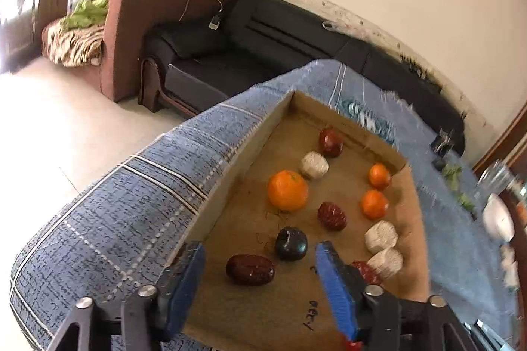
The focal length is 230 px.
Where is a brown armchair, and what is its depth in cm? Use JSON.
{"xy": [158, 9], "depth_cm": 93.7}
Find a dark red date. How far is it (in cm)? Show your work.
Pixel: (250, 270)
Edges: (225, 270), (275, 270)
Apparent span = 275 - 225 = 50 px
Actual span ~ 3.3 cm
Distance from the camera = focal length * actual span / apparent span = 230 * 3.3 / 50 = 15.2 cm
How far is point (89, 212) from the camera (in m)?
0.133
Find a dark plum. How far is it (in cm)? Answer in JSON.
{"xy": [291, 243], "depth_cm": 16.1}
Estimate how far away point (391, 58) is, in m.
1.106
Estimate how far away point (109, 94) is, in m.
1.200
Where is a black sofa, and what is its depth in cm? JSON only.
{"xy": [262, 46], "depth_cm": 126.7}
